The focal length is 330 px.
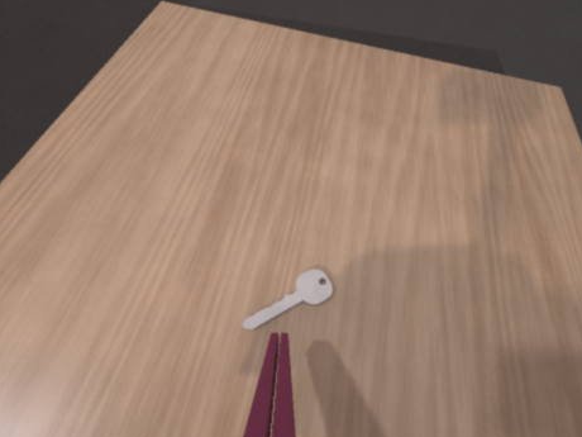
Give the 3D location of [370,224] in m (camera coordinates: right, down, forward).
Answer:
(0.049, 0.004, 0.200)

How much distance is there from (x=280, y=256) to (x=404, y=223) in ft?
0.266

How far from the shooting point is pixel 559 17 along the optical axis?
1.929 metres

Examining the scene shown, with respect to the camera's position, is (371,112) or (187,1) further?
(187,1)

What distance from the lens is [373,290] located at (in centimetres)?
17.7

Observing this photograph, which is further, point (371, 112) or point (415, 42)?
point (415, 42)

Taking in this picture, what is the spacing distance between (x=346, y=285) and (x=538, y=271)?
0.120 metres

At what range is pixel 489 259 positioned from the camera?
19.3 centimetres

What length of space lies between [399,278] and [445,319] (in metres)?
0.032

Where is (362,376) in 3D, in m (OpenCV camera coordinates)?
(0.035, 0.076, 0.154)

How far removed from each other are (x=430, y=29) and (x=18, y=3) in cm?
191.0

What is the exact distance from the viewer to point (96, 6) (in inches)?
11.91

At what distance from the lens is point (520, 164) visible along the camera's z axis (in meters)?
0.238

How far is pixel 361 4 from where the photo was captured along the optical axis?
1793 mm

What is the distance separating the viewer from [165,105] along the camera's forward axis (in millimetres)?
240

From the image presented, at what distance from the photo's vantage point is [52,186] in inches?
7.76
